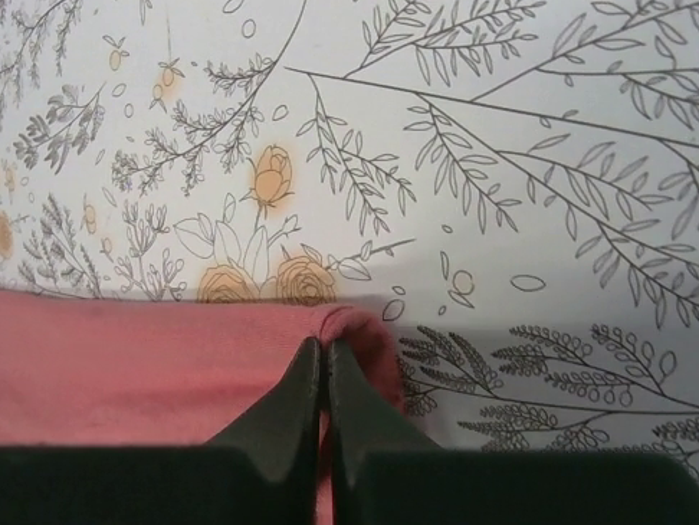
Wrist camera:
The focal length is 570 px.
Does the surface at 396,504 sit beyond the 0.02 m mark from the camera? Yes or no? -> Yes
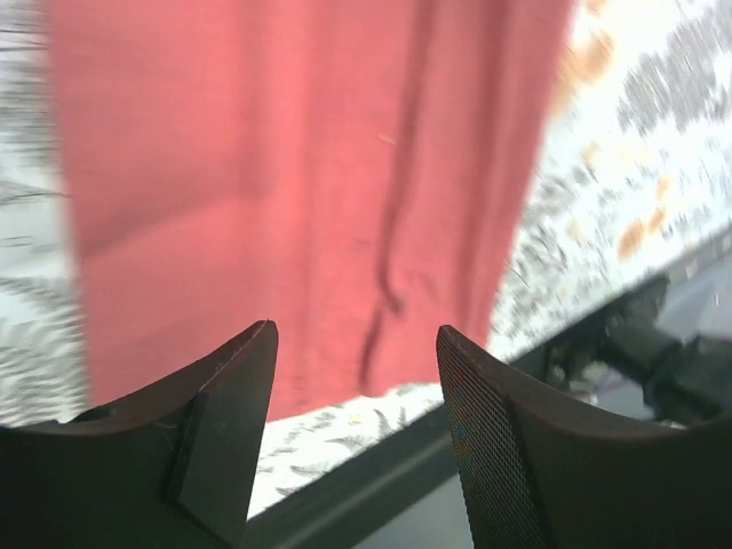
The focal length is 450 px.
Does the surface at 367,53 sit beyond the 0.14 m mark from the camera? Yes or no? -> Yes
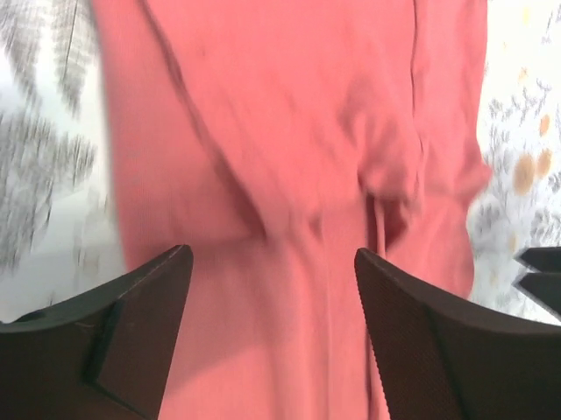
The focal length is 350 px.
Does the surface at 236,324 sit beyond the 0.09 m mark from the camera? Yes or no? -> Yes
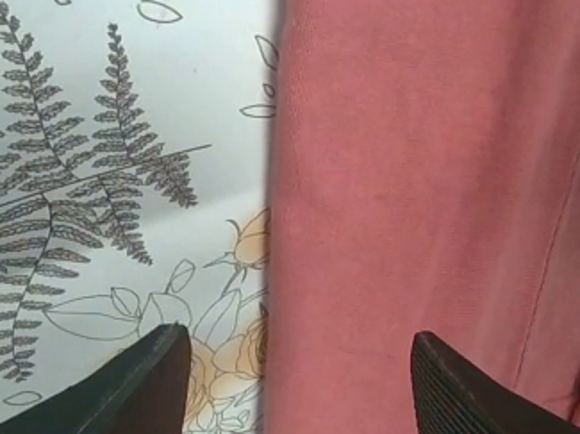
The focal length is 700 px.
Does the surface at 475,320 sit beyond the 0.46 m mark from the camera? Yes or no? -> No
